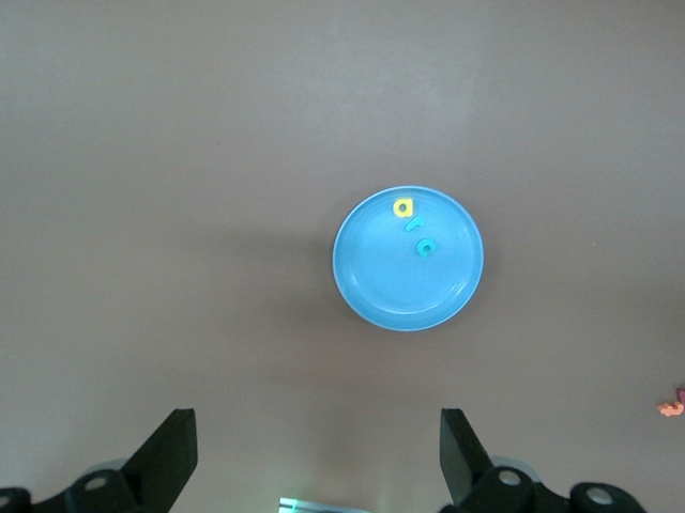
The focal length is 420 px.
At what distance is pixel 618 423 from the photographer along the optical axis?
616mm

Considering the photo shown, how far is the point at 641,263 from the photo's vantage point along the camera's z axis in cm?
55.5

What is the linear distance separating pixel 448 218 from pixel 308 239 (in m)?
0.191

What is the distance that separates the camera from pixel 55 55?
20.86 inches

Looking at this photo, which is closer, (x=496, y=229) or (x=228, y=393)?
(x=496, y=229)

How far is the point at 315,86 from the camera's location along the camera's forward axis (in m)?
0.523

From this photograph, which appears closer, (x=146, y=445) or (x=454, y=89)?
(x=146, y=445)

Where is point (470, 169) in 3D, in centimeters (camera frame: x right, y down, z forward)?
(16.2, -11.9, 53.8)

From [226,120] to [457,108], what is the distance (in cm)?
29.7

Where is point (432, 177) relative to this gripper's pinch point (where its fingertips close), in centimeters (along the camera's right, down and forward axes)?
(12.4, -17.1, 37.8)

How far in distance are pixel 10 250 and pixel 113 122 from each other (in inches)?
9.98

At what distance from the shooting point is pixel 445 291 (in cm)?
57.2

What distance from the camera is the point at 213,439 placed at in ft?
2.166

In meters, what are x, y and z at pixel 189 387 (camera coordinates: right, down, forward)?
(-0.241, 0.196, 0.639)

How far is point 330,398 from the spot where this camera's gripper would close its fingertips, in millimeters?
488

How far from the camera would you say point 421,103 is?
521 millimetres

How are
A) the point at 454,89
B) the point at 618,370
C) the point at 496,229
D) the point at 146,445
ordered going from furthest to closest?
the point at 618,370, the point at 496,229, the point at 454,89, the point at 146,445

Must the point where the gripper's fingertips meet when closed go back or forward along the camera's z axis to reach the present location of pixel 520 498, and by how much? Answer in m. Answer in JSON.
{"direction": "back", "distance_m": 0.068}

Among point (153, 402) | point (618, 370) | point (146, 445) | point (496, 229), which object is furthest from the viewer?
point (153, 402)

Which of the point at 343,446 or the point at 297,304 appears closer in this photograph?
the point at 297,304

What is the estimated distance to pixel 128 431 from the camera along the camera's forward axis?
665mm

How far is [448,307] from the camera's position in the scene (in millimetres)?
568

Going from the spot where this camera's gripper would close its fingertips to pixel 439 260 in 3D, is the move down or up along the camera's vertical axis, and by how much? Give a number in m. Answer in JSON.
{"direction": "up", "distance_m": 0.063}

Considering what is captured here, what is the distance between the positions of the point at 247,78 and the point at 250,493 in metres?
0.638

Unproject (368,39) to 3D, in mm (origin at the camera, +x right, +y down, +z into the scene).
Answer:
(28, -273, 506)

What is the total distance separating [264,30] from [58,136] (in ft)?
1.032

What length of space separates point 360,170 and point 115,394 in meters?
0.516
